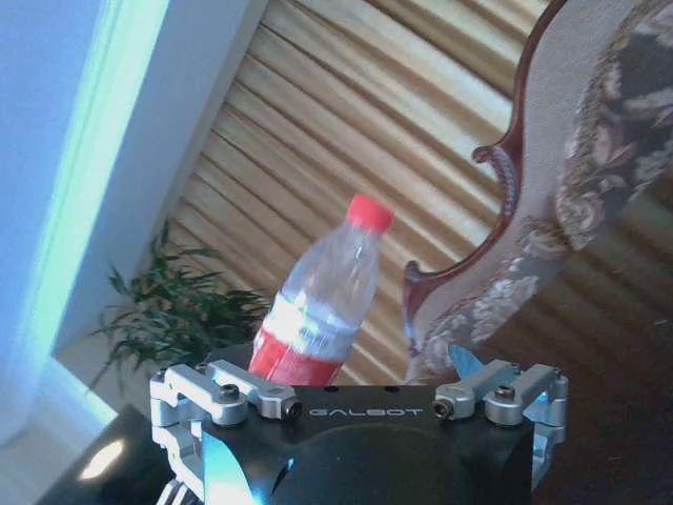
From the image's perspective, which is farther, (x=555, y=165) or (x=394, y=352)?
(x=394, y=352)

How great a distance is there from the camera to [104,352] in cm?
274.3

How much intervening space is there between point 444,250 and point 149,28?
175.9cm

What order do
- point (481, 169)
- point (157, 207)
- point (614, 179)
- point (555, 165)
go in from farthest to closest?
point (157, 207) > point (481, 169) > point (555, 165) > point (614, 179)

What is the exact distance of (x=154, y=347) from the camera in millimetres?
2167

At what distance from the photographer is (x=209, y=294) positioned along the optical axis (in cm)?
233.5

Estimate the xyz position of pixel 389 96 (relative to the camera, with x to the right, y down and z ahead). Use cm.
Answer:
(30.5, -84.3, 217.7)

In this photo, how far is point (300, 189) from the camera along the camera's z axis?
2.517 meters

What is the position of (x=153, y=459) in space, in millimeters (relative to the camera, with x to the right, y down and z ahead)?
(-980, 1117, 2233)

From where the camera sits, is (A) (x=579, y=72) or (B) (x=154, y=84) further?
(B) (x=154, y=84)

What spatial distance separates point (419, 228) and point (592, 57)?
3.845ft

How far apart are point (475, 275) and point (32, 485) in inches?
113.31

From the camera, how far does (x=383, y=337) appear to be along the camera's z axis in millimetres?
2619

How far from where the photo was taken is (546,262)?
139.8 centimetres

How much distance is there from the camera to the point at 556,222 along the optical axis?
1.416 m

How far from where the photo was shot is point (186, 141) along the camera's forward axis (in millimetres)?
2378

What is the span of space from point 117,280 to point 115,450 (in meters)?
0.955
